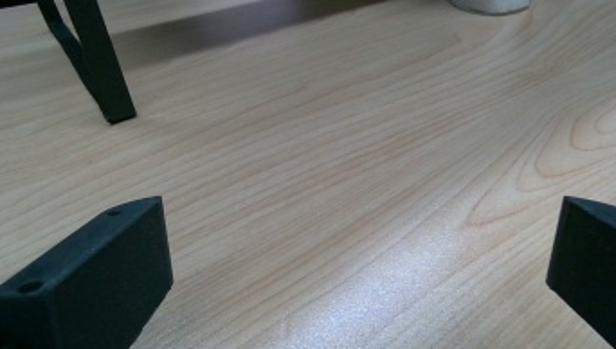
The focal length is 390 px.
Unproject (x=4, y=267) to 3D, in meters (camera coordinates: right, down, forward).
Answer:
(-0.145, 0.044, 0.188)

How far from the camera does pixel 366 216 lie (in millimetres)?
201

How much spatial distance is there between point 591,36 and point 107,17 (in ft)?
1.765

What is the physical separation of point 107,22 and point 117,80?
250mm

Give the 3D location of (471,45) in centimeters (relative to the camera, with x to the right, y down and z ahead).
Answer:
(15.5, -12.2, 36.8)

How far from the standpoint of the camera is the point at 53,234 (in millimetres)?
203

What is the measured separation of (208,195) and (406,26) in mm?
307

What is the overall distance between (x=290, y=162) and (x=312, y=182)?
0.91 inches

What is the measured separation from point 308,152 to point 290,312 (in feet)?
0.371

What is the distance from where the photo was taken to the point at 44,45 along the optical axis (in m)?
0.420

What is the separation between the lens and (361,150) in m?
0.247

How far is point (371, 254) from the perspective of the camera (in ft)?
0.597

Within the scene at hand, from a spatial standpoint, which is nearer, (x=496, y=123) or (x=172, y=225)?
(x=172, y=225)

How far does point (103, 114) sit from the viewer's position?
28.4cm

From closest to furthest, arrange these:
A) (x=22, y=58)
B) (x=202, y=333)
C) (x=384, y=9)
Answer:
1. (x=202, y=333)
2. (x=22, y=58)
3. (x=384, y=9)

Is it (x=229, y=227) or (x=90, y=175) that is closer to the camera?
(x=229, y=227)

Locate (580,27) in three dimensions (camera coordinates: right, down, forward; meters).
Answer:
(0.279, -0.150, 0.394)

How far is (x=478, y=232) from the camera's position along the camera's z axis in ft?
0.618

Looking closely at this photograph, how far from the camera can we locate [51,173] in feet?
0.802

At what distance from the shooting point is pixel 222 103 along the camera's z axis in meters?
0.304

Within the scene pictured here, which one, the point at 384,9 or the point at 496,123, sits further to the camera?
the point at 384,9

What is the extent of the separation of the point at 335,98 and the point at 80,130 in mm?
186

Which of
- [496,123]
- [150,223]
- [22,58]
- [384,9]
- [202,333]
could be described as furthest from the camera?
[384,9]
